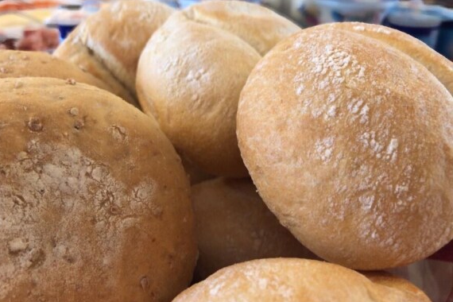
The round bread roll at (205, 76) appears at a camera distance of 47 cm.
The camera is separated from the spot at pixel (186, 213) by 45 cm.
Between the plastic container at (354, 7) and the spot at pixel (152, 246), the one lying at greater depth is the plastic container at (354, 7).
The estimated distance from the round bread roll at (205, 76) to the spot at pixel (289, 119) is 8 cm.
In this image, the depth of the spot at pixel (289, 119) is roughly 42 cm.
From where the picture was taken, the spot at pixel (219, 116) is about 47 cm away.
